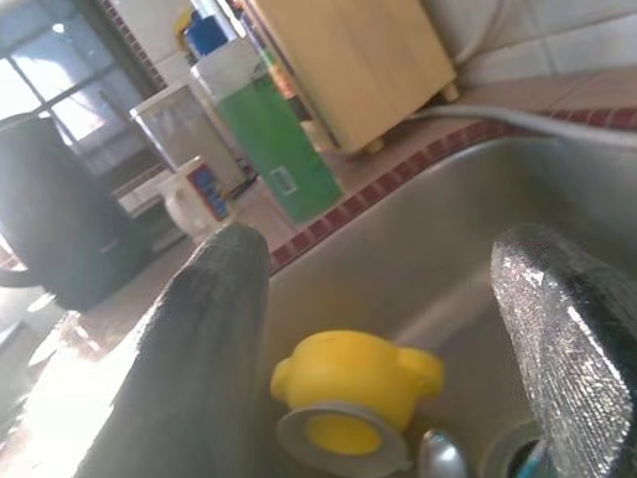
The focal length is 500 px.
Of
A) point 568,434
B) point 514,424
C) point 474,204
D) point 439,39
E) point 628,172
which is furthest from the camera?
point 439,39

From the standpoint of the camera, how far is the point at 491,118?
0.41 metres

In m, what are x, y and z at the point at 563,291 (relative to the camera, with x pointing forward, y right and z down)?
(0.072, 0.036, 0.008)

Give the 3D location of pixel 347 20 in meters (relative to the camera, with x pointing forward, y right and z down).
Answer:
(0.467, 0.028, -0.210)

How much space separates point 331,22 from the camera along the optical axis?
0.46 m

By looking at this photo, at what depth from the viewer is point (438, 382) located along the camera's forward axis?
37.2 cm

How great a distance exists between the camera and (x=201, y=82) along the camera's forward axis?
0.43 m

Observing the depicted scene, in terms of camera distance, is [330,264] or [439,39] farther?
[439,39]

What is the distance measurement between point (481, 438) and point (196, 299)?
0.34 meters

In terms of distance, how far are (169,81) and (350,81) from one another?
1.969ft

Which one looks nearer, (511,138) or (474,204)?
(511,138)

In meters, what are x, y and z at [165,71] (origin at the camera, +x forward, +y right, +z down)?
(0.954, -0.290, -0.321)

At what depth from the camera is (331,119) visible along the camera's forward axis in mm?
482

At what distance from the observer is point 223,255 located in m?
0.09

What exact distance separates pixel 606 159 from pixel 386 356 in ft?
0.65

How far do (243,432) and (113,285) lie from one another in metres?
0.67

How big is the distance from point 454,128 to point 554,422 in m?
0.40

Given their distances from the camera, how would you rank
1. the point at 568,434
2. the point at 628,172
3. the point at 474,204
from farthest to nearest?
the point at 474,204
the point at 628,172
the point at 568,434

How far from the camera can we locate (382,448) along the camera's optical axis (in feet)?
1.21

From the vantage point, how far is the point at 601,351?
0.06 m

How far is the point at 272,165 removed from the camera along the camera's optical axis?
450 millimetres

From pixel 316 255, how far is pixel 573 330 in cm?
37.6

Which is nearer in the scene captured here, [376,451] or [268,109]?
[376,451]
